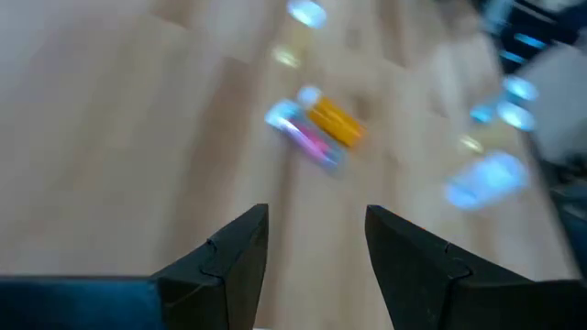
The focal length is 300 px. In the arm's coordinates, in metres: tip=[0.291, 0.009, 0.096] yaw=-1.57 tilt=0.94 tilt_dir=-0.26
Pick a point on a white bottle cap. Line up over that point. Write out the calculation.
White bottle cap: at (516, 115)
Spot straight below the gripper: (253, 278)
Gap right in the picture ≈ 0.252 m
Gap up in the picture ≈ 0.164 m
Picture right, in the arm's axes = (cos(yaw), sin(yaw)) = (cos(-1.57), sin(-1.57)) = (0.001, -1.000)
Picture up, in the arm's axes = (-sin(yaw), cos(yaw)) = (1.000, 0.001)
Move = gap right · picture right + gap up · picture up = 0.252 · (0.001, -1.000) + 0.164 · (1.000, 0.001) = (0.164, -0.252) m
Goal = tip + move = (0.291, 0.009) + (0.164, -0.252) = (0.455, -0.243) m
Length of the move = √(0.164² + (-0.252)²) = 0.301 m
Lined up before moving (within 0.02 m)? 0.301 ≥ 0.02, so no
